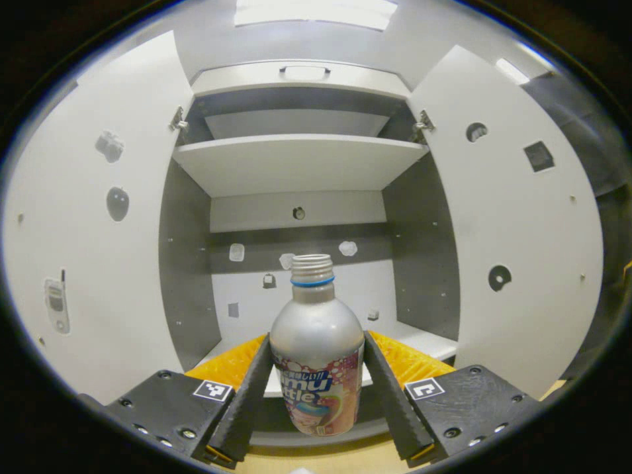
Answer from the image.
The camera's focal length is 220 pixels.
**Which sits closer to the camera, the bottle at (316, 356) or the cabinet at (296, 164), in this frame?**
The bottle.

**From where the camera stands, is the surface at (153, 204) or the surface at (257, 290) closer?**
The surface at (153, 204).

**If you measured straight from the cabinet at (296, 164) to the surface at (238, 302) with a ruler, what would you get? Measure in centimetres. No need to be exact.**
Approximately 39 centimeters.

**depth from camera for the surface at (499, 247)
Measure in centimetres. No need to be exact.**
Approximately 20 centimeters.

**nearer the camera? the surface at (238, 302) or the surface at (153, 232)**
The surface at (153, 232).

